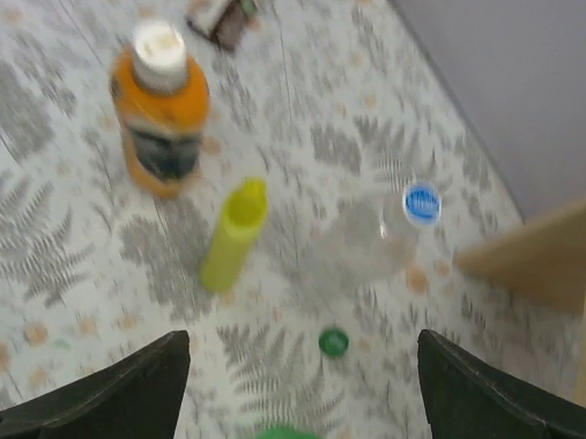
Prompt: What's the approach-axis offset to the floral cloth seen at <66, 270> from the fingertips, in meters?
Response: Approximately 0.197 m.

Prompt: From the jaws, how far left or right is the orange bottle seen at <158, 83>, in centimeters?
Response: Best guess: 9.7 cm left.

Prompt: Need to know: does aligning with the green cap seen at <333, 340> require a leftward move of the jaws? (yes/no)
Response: No

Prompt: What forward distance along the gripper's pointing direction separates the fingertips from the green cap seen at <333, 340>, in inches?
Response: Still 6.8 in.

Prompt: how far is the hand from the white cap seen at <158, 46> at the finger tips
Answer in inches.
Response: Looks like 8.9 in.

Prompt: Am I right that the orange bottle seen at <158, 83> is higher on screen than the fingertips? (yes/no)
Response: Yes.

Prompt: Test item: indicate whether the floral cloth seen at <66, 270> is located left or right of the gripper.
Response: Should be left.

